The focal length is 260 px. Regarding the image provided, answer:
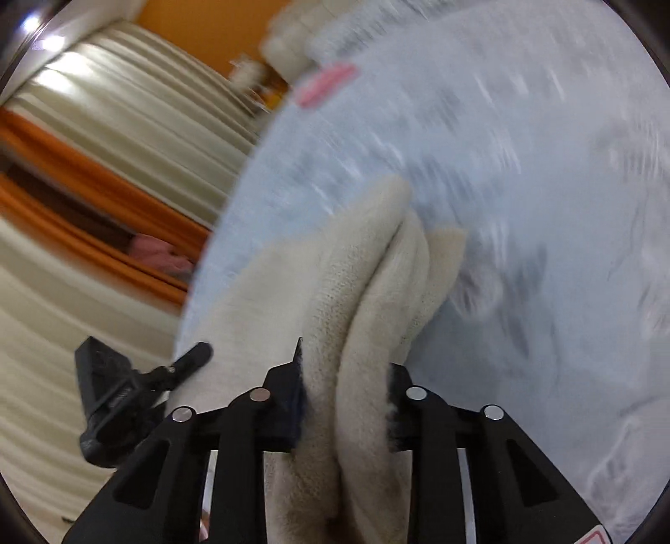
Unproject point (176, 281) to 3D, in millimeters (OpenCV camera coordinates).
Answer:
(-787, -1, 1102)

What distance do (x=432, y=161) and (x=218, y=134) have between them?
1760mm

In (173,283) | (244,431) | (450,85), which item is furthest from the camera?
(173,283)

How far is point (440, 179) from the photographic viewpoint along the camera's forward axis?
233 millimetres

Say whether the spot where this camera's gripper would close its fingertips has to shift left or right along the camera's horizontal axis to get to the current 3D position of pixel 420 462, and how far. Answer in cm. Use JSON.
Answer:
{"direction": "right", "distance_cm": 2.0}

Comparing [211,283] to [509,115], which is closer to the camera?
[509,115]

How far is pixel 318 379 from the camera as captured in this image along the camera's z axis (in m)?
0.10

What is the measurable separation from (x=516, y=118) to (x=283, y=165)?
514 millimetres

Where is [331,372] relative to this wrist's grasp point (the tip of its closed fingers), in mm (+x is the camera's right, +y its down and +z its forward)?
(-3, 0, -29)

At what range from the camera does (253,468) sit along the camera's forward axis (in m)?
0.05

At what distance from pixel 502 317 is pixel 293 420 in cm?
15.0

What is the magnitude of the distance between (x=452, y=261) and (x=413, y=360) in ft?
0.26

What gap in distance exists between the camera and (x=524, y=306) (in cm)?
14.2

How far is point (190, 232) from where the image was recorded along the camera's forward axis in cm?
126.0

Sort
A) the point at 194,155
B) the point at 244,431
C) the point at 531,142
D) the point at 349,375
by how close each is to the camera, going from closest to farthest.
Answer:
the point at 244,431 → the point at 349,375 → the point at 531,142 → the point at 194,155

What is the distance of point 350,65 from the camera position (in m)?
0.65

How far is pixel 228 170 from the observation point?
149.1cm

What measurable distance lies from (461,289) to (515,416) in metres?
0.10

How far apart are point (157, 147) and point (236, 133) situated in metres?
0.64

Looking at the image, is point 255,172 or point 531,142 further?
point 255,172

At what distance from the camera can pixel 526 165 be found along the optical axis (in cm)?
17.3

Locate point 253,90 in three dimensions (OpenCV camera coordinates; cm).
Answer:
(-68.0, -157.8, 163.3)

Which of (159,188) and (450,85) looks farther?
(159,188)

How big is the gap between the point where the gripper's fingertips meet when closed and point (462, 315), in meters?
0.10

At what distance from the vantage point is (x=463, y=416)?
0.231 ft

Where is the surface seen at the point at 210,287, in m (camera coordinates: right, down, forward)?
(-0.292, 0.013, 0.551)

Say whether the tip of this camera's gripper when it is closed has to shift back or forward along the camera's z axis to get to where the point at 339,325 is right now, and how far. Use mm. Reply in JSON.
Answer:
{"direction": "back", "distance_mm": 19}
